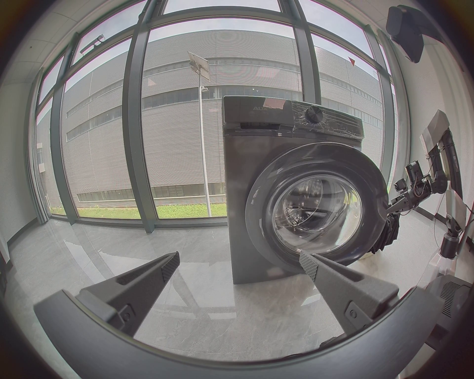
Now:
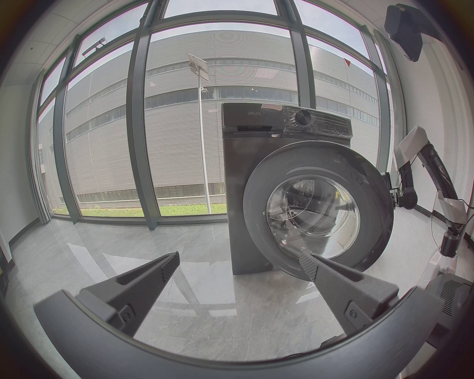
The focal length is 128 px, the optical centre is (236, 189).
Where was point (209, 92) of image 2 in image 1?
[210, 92]
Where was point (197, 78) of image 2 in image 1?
[197, 77]
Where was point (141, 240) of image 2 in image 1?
[138, 243]
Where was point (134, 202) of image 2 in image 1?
[134, 201]
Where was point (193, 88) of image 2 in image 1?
[194, 88]
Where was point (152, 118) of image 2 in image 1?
[151, 117]
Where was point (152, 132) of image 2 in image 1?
[151, 131]
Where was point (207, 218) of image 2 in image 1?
[206, 221]
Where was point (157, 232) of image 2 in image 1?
[154, 235]
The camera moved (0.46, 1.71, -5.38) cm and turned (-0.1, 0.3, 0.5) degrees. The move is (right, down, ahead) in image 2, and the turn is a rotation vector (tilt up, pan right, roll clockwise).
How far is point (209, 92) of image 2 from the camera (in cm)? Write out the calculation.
Match in image 1: (210, 92)
Lens distortion: too large to triangulate
Estimated depth ~ 88.5 cm
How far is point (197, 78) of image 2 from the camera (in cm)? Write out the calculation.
Match in image 1: (197, 77)
Lens distortion: too large to triangulate
Estimated depth ~ 83.4 cm
